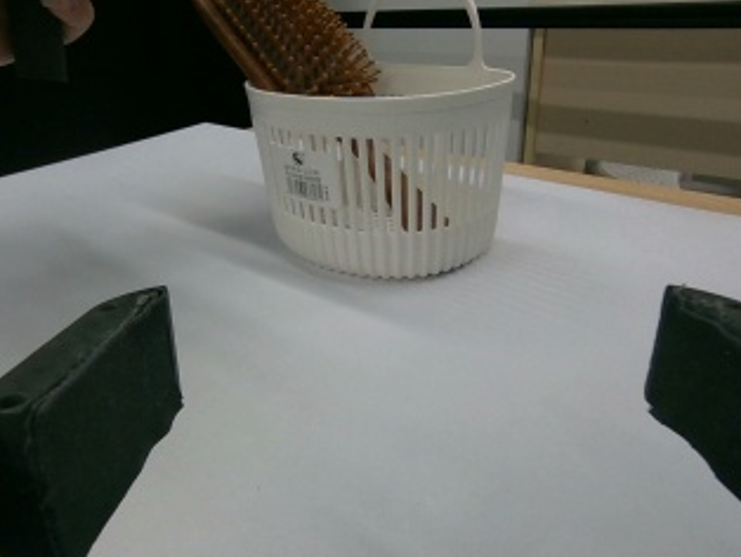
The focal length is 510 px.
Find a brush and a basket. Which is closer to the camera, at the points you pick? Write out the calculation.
Brush: at (289, 36), depth ≈ 30.4 cm
Basket: at (388, 192), depth ≈ 26.3 cm
Compare the depths: 26.3 < 30.4
Answer: basket
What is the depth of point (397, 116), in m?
0.240
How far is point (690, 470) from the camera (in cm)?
17.1
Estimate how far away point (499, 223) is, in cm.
35.5
